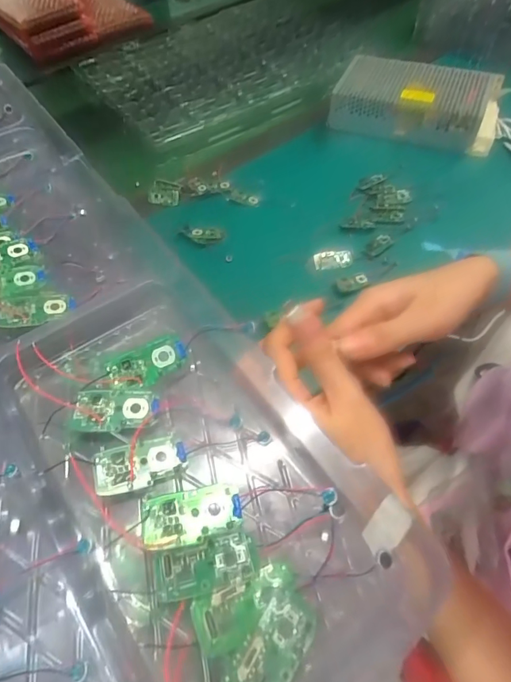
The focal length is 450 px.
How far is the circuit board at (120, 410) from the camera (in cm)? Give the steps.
Opposite edges: (72, 412), (158, 409)
Physical span ~ 3.8 cm
Span in the image = sqrt((158 - 72)**2 + (412 - 409)**2) = 86 px
Depth = focal length * physical span / span in the image = 450 * 3.8 / 86 = 19.9 cm
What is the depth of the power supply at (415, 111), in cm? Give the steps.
Opposite edges: (333, 87), (498, 117)
Physical span ~ 21.9 cm
Span in the image = sqrt((498 - 333)**2 + (117 - 87)**2) = 168 px
Depth = focal length * physical span / span in the image = 450 * 21.9 / 168 = 58.7 cm
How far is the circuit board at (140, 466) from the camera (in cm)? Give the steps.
Opposite edges: (94, 476), (186, 456)
Physical span ~ 4.0 cm
Span in the image = sqrt((186 - 94)**2 + (476 - 456)**2) = 94 px
Depth = focal length * physical span / span in the image = 450 * 4.0 / 94 = 19.1 cm
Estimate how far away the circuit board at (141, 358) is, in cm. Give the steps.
Opposite edges: (107, 378), (186, 347)
Physical span ~ 4.0 cm
Span in the image = sqrt((186 - 107)**2 + (378 - 347)**2) = 85 px
Depth = focal length * physical span / span in the image = 450 * 4.0 / 85 = 21.2 cm
